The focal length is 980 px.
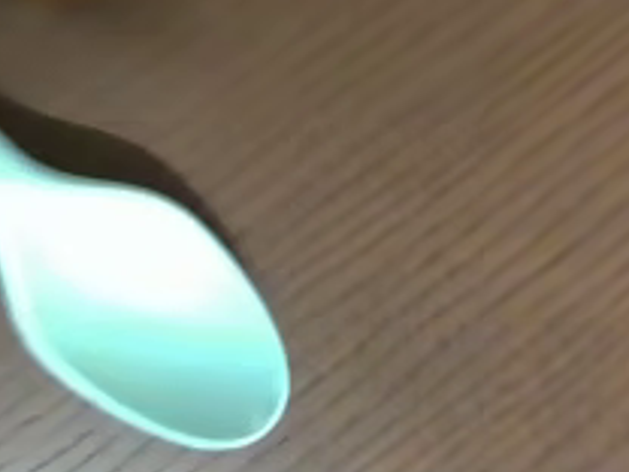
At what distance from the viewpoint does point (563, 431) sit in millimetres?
203

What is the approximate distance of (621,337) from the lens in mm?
203

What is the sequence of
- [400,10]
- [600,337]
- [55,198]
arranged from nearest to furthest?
[55,198], [400,10], [600,337]

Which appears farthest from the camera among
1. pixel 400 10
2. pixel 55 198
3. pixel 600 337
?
pixel 600 337

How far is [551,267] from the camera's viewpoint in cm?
19.4

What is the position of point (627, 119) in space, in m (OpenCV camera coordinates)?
(0.054, -0.021, 0.193)

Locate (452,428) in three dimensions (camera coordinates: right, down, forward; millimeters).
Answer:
(25, 36, 193)

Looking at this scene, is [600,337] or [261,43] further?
[600,337]

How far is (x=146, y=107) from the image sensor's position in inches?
6.17

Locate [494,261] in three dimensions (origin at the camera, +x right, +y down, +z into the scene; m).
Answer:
(0.031, 0.005, 0.188)

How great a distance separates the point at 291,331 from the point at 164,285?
0.086 feet

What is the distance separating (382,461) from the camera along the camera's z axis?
0.188 m

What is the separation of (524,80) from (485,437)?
0.066 metres

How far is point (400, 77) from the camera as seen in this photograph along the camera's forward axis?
6.83 inches

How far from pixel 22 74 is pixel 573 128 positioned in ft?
0.322

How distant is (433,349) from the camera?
187 mm

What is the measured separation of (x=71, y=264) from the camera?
0.508ft

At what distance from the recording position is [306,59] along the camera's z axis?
0.545ft

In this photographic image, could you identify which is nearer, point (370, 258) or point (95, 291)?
point (95, 291)

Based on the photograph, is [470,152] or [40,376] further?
[470,152]

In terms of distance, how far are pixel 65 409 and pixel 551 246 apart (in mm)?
93

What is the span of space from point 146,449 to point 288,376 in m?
0.028

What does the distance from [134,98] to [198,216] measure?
2.2cm
